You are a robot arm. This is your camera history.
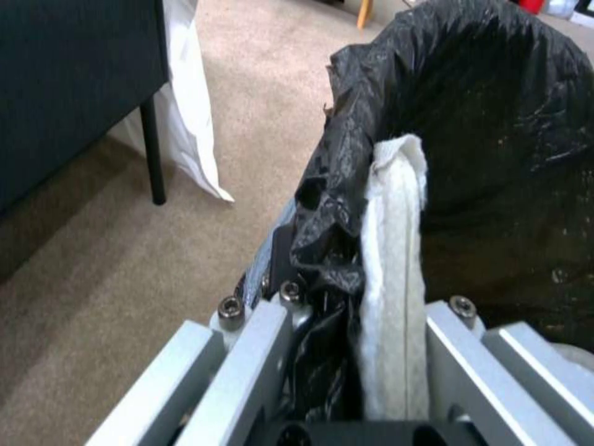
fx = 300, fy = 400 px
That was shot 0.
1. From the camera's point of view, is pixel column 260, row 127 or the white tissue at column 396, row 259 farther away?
pixel column 260, row 127
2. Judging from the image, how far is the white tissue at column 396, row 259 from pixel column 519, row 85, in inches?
4.9
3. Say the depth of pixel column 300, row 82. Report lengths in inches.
41.7
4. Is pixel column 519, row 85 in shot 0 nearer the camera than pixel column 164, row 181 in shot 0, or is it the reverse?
pixel column 519, row 85 in shot 0
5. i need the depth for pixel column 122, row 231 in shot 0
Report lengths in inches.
22.1
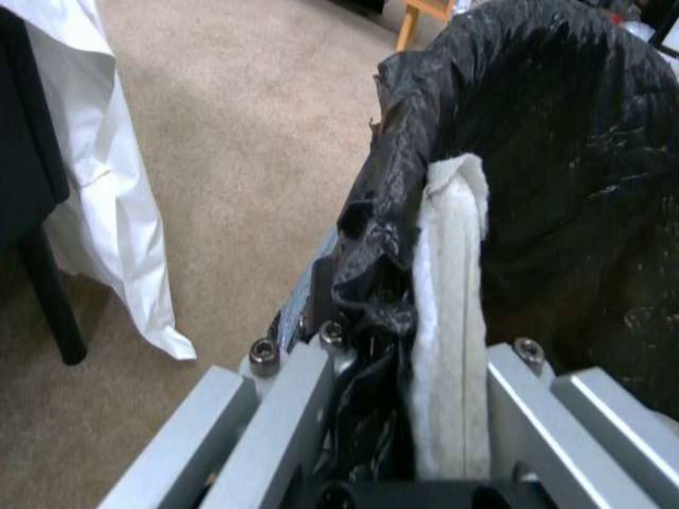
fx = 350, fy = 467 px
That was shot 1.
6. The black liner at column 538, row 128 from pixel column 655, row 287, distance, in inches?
3.8
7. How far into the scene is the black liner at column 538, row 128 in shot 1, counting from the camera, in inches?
6.3
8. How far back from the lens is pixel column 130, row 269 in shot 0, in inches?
20.4
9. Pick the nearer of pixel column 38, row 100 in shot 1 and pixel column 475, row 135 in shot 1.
pixel column 475, row 135 in shot 1
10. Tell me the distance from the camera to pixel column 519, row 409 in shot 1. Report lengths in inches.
2.9
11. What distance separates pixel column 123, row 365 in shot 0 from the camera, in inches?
16.9
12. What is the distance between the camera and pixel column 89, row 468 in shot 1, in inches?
15.2
